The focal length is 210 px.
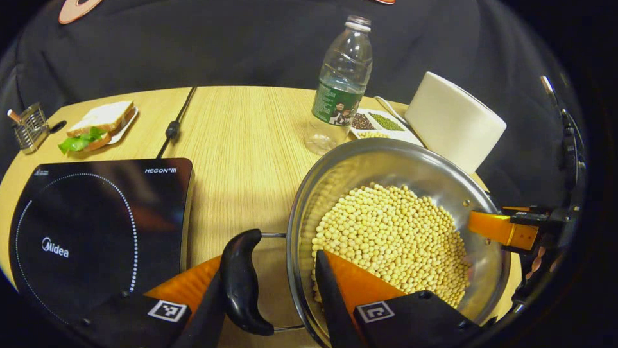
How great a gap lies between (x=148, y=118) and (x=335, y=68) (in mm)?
338

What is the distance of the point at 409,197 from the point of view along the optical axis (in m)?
0.244

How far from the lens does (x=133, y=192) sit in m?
0.128

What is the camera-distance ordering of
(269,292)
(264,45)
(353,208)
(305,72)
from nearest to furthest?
(269,292)
(353,208)
(264,45)
(305,72)

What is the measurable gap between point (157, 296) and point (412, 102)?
558 mm

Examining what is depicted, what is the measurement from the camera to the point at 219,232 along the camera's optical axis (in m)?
0.178

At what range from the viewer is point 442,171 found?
0.227 m

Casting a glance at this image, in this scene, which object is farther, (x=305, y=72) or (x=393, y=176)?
(x=305, y=72)

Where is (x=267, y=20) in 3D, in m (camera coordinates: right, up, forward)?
(-0.076, 0.404, 0.337)

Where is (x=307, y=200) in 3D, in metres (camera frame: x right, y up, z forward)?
(-0.001, -0.022, 0.150)

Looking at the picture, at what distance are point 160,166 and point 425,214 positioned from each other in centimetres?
31.2

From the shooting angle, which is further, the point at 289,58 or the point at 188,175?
the point at 289,58

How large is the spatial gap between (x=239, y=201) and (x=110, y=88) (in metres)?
0.583

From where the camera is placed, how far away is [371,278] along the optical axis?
105 millimetres

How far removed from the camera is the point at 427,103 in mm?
376

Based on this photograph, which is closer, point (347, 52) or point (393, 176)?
point (347, 52)

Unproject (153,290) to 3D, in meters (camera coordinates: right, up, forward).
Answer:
(-0.078, -0.073, 0.066)

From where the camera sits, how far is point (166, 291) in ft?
0.228

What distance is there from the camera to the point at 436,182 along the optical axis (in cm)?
23.7

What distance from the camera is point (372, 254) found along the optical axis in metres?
0.183

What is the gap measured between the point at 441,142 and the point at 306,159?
29.1 centimetres

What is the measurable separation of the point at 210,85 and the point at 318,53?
0.976 ft

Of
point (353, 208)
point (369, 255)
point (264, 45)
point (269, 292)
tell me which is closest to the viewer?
point (269, 292)
